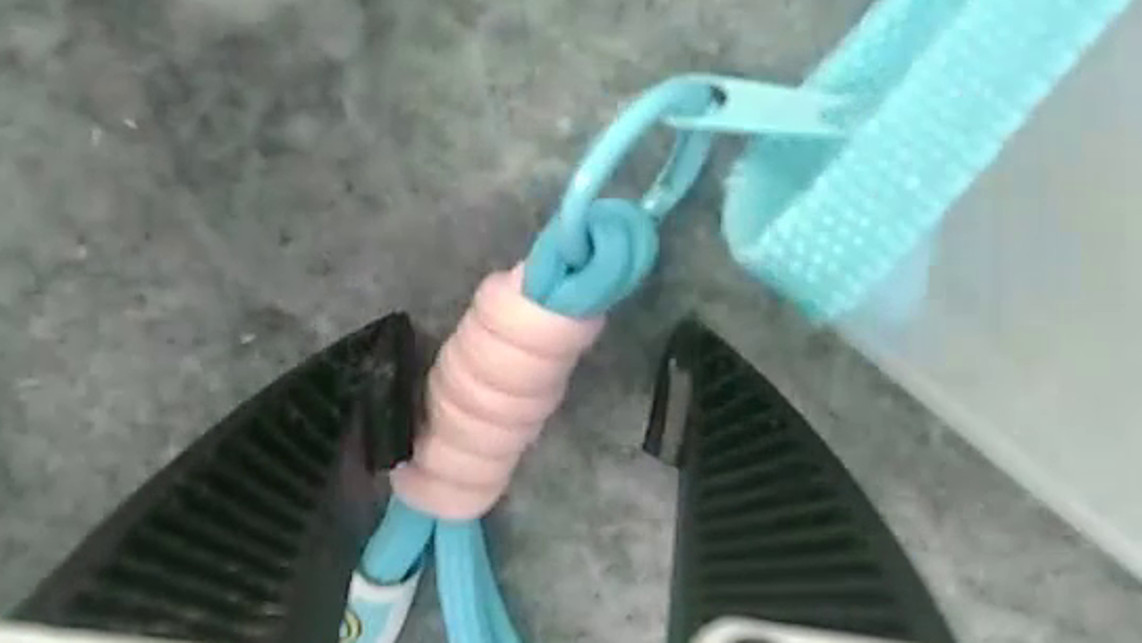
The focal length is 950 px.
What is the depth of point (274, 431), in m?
0.11
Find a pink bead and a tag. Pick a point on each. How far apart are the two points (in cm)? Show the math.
Pink bead: at (500, 376), depth ≈ 12.5 cm
Tag: at (378, 608), depth ≈ 14.5 cm
Gap across the image ≈ 4.3 cm
Depth gap = 14.5 − 12.5 = 2.0 cm
Straight-line distance = √(gap across the image² + depth gap²) = √(4.3² + 2.0²) = 4.7 cm
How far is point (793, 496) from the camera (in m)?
0.10
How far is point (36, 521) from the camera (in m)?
0.15
